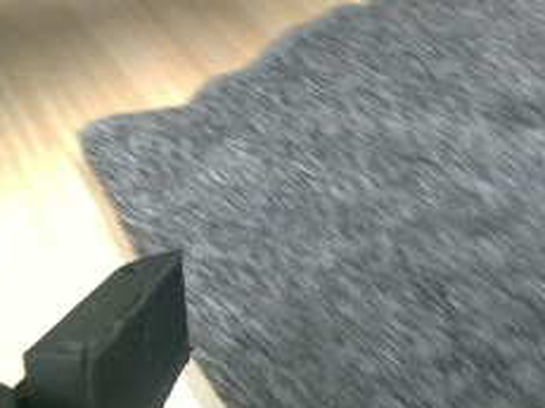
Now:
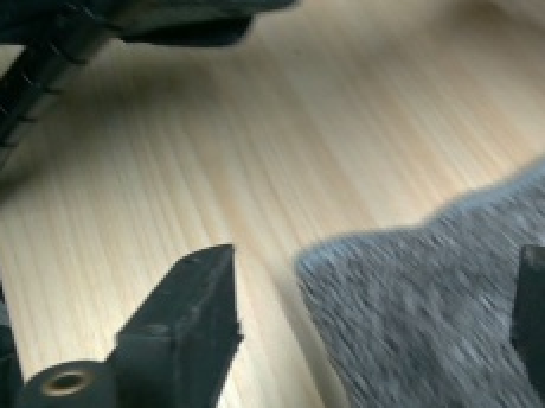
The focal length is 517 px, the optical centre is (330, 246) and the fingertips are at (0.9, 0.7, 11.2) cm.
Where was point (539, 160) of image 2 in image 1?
[272, 42]
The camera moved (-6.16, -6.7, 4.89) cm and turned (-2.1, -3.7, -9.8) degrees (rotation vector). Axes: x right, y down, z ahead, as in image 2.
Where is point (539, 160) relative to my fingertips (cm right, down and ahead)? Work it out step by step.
Match in image 1: (272, 42)
Lens distortion: small
Without the rotation = (272, 42) rotated by (2.1, 3.7, 9.8) degrees = (342, 16)
Shift in x = 342 − 539 = -197 px
Pixels from centre = 342 − 330 = 12 px
Depth = (focal length × move right − pixels from centre × move ahead) ÷ shift = (517 × (-6.16) − 12 × 4.89) ÷ (-197) = (-3184.72 − 58.68) ÷ (-197) = -3243.4 ÷ (-197) = 16.5 cm
Right of the camera = (x − centre x) × depth ÷ focal length = (539 − 330) × 16.5 ÷ 517 = 6.7 cm
Down from the camera = (y − centre y) × depth ÷ focal length = (160 − 246) × 16.5 ÷ 517 = -2.7 cm
From the fingertips = (right, down, depth) − fingertips = (6.7, -2.7, 16.5) − (0.9, 0.7, 11.2) = (5.8, -3.4, 5.3) cm
Would closing now pinch that exact spot? no
